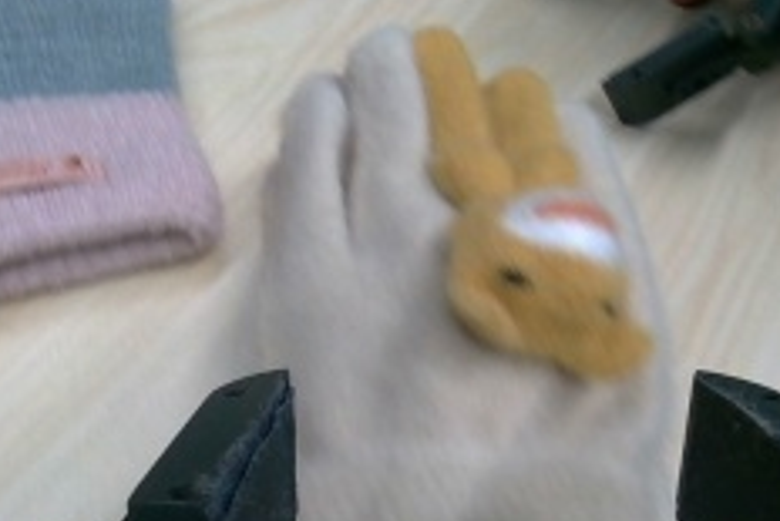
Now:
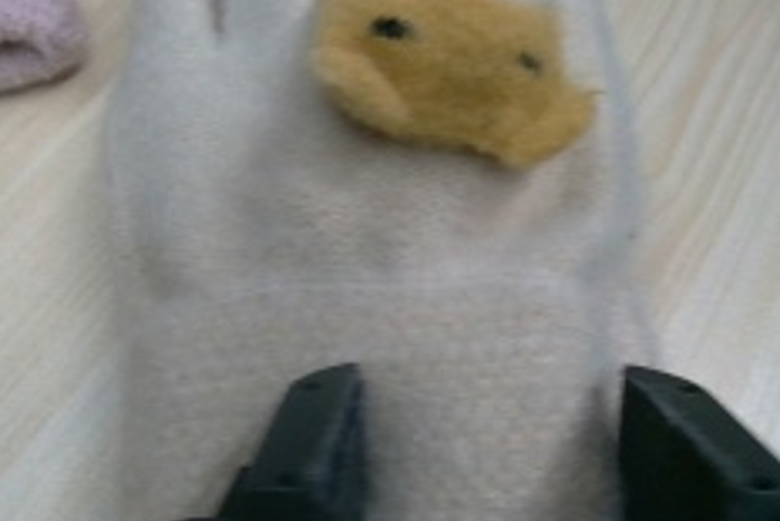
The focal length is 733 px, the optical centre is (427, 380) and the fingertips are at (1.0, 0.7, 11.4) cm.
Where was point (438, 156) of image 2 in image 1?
[535, 366]
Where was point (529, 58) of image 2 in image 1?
[609, 306]
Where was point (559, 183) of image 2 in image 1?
[618, 391]
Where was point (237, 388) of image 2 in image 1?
out of view
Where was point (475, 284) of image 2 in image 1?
[559, 464]
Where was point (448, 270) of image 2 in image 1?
[538, 453]
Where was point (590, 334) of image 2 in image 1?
[644, 510]
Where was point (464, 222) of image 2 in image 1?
[548, 416]
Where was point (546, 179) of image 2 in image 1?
[608, 388]
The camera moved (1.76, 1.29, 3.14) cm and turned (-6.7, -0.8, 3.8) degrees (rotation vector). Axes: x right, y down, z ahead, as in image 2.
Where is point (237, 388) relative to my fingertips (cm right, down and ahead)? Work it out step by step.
In image 1: out of view, so can't triangulate
Estimated depth ≈ 10.3 cm
Right of the camera = (x − centre x) × depth ÷ focal length = (237 − 427) × 10.3 ÷ 733 = -2.7 cm
Down from the camera = (y − centre y) × depth ÷ focal length = (388 − 380) × 10.3 ÷ 733 = 0.1 cm
From the fingertips = (right, down, depth) − fingertips = (-2.7, 0.1, 10.3) − (1.0, 0.7, 11.4) = (-3.7, -0.6, -1.1) cm
Between the fingers? maybe
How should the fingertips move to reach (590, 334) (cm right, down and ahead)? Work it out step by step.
In image 1: (644, 510)
Lens distortion: small
Corrected for the turn = (644, 510) rotated by (6.7, 0.8, -3.8) degrees = (658, 409)
Shift in y = 409 − 334 = 75 px
Pixels from centre = 409 − 380 = 29 px
Depth = (focal length × move down − pixels from centre × move ahead) ÷ shift = (733 × 1.29 − 29 × 3.14) ÷ 75 = (945.57 − 91.06) ÷ 75 = 854.51 ÷ 75 = 11.4 cm
Right of the camera = (x − centre x) × depth ÷ focal length = (590 − 427) × 11.4 ÷ 733 = 2.5 cm
Down from the camera = (y − centre y) × depth ÷ focal length = (334 − 380) × 11.4 ÷ 733 = -0.7 cm
From the fingertips = (right, down, depth) − fingertips = (2.5, -0.7, 11.4) − (1.0, 0.7, 11.4) = (1.5, -1.4, 0.0) cm
Between the fingers? maybe
